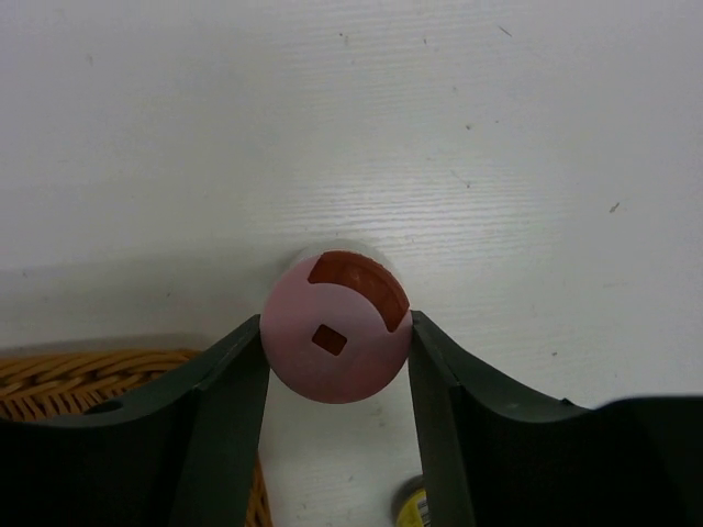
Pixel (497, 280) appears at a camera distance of 24.5 centimeters.
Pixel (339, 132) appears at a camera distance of 23.5 centimeters.
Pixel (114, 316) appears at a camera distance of 23.2 centimeters.
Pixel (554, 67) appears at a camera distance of 24.2 centimeters.
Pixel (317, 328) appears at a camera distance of 12.8 centimeters.
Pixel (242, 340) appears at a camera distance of 11.6 centimeters.
